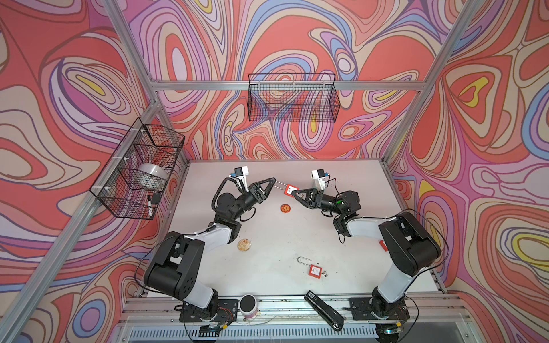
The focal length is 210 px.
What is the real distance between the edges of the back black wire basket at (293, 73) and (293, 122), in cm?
23.7
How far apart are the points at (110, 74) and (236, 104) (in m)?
0.478
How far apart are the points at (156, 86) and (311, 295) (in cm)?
104.8
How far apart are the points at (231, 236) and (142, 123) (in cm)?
57.8
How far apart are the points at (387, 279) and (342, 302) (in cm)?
24.2
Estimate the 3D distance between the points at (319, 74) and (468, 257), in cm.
90.2
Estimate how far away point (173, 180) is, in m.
1.146
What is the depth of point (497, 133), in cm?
64.3
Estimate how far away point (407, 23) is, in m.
0.784
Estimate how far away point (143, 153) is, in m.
0.779
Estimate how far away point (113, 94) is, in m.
0.723
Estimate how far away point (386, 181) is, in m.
1.152
